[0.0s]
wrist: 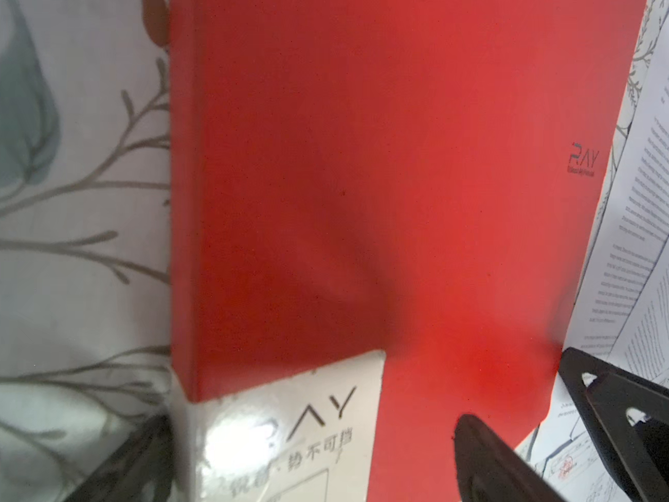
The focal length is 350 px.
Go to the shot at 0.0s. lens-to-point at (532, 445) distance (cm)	25
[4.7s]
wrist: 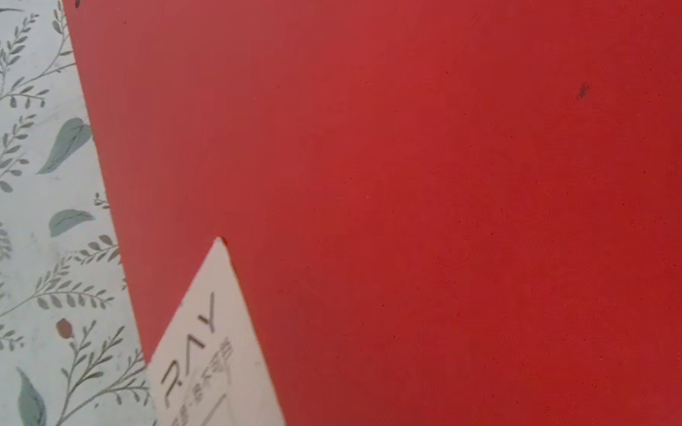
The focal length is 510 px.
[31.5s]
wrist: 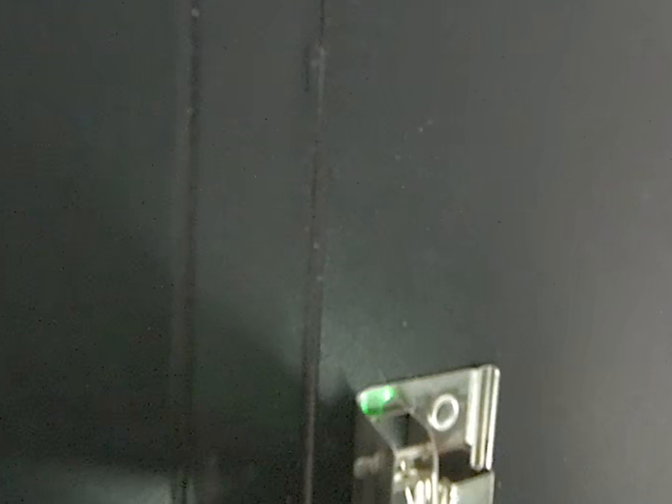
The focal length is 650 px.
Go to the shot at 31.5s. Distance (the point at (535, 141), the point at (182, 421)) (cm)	7
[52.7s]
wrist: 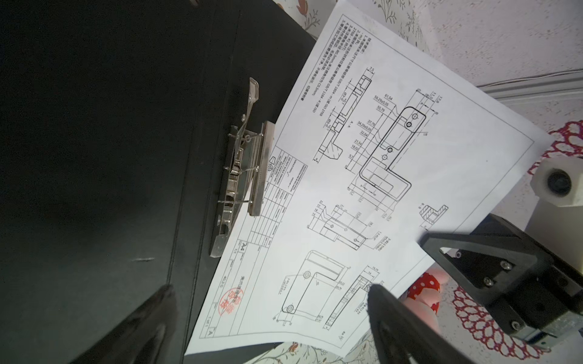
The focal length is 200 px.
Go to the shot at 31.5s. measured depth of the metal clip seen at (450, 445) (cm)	11
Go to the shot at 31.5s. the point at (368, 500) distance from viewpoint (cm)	10
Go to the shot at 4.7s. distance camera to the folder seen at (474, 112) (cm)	8
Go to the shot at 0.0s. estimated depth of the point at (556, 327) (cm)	21
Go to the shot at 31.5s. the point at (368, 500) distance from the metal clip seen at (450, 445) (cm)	2
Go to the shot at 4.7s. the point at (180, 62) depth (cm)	18
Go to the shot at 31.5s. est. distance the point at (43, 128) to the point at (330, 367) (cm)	5
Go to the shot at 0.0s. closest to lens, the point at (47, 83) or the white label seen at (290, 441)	point at (47, 83)
